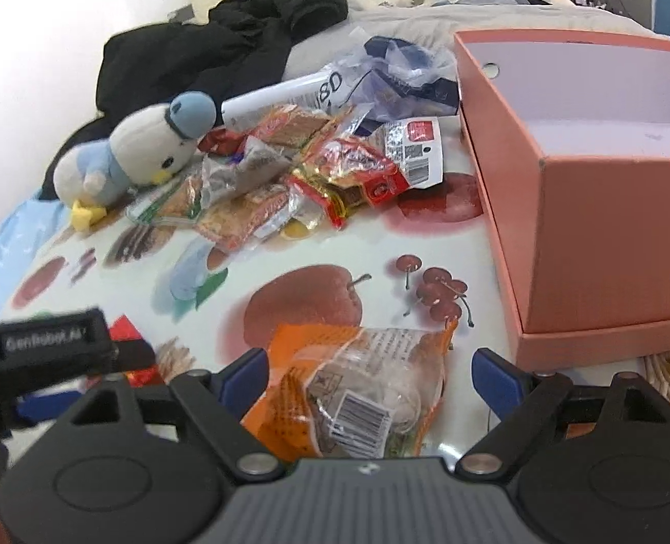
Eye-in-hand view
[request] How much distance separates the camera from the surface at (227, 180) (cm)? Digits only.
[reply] 36.7
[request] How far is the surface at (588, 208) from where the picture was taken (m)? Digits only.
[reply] 0.108
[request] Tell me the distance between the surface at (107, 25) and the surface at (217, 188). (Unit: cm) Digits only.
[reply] 202.9
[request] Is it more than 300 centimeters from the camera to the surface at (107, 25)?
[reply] No.
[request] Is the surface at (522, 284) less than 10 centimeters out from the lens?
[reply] No.
